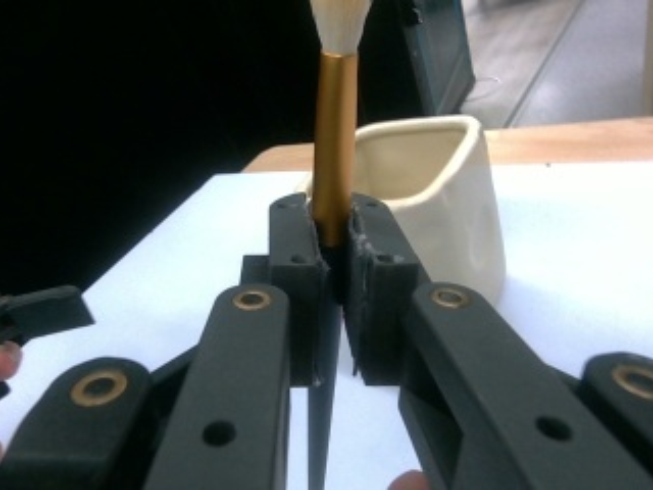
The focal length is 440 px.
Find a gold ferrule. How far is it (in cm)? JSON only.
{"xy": [337, 76], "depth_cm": 9.7}
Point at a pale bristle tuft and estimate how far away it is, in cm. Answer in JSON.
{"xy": [343, 35], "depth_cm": 9.2}
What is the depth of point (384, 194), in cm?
28.1
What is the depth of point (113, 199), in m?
1.158
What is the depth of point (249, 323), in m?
0.071
